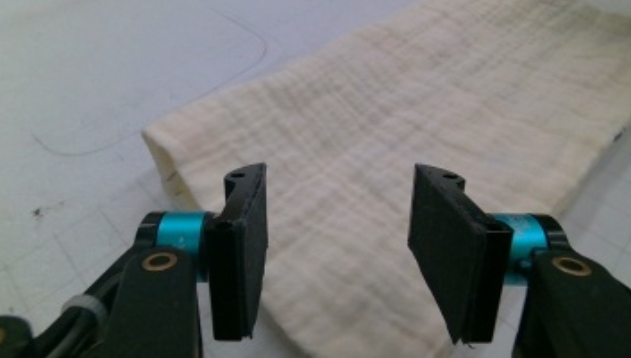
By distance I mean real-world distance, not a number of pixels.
distance from pixel [374, 348] to pixel [190, 237] is roughly 83 millimeters
distance from pixel [453, 124] to pixel [617, 276] is roughly 95 millimeters
distance from pixel [52, 18] to pixel [458, 328] is roughly 330 millimeters
